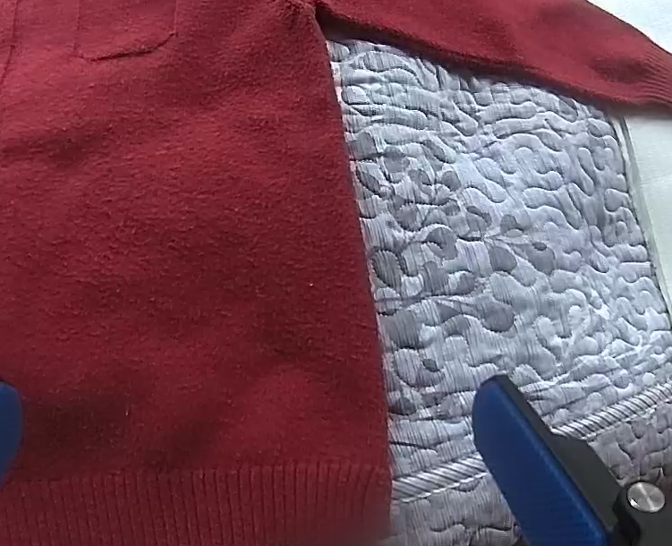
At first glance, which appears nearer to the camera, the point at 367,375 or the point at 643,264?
the point at 367,375

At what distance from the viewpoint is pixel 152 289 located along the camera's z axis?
32.8cm

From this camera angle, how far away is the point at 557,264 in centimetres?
39.3

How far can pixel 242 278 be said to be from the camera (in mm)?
342

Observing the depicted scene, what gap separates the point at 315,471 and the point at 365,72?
0.939 ft

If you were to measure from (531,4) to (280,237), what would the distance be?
1.109 ft

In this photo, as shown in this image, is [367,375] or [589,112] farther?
[589,112]

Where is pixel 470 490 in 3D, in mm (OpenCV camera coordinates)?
(88, 138, 324)

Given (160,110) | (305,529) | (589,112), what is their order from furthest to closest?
(589,112) → (160,110) → (305,529)

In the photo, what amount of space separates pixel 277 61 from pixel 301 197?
11.2 centimetres

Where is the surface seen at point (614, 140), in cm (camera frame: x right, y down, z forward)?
(26.1, -11.4, 45.2)

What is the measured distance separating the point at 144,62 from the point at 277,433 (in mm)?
281

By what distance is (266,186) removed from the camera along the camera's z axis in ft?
1.18

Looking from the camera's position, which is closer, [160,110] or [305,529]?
[305,529]

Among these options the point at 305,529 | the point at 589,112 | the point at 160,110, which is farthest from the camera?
the point at 589,112

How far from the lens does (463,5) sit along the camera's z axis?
0.44 m

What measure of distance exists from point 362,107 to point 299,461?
0.815 feet

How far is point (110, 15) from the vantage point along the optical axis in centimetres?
38.6

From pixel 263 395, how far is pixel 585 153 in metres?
0.33

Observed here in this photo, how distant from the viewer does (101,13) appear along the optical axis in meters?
0.39

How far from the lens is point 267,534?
296 mm

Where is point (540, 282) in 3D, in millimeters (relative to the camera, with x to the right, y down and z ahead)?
(150, 9, 383)

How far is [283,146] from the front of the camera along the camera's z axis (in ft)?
1.21
